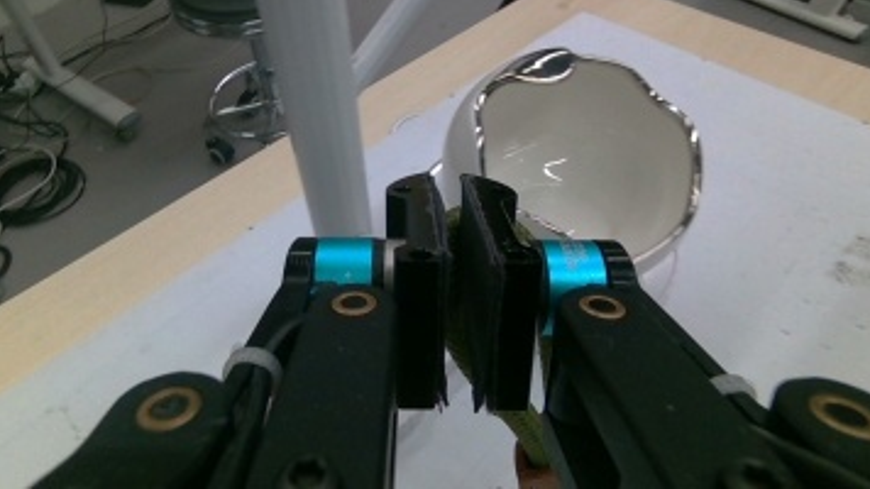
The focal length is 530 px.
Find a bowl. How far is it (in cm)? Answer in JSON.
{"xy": [565, 128], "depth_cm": 31.7}
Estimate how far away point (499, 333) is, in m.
0.08
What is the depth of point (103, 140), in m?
1.42
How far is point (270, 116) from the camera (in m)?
1.36
